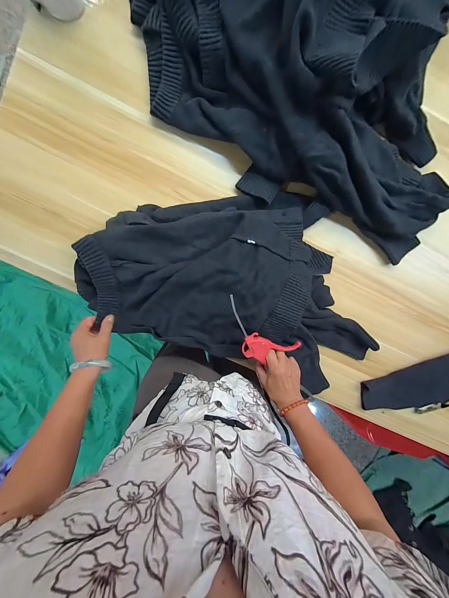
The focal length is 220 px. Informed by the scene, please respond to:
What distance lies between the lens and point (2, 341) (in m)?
1.195

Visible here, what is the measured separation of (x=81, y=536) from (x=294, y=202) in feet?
1.855

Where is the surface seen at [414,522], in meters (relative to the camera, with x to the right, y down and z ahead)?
(1.237, 1.455, 1.464)

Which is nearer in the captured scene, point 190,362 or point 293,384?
point 293,384

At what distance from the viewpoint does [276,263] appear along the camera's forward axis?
1.487 feet

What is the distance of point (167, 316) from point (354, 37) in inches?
22.00

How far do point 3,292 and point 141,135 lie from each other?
1251mm

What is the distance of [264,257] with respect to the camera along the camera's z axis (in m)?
0.441

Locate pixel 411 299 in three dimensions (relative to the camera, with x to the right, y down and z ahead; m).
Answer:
(0.456, 0.002, 0.547)

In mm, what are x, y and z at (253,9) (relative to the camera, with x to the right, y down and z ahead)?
(45, -451, 350)

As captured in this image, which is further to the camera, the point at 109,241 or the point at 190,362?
the point at 190,362

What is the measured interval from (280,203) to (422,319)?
1.475 ft

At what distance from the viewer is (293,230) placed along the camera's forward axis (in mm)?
491

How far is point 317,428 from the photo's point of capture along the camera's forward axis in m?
0.424

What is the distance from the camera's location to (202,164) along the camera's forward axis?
48.6 cm

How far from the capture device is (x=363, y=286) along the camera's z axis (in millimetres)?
540

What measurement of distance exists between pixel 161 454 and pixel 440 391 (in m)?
0.715

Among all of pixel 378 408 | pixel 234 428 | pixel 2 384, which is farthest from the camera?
pixel 2 384

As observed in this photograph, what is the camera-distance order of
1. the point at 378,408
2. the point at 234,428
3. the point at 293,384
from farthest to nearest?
the point at 378,408 → the point at 293,384 → the point at 234,428

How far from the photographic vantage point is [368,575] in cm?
18.1

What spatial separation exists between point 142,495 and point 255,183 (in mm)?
521

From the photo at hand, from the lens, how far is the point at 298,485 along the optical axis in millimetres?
237
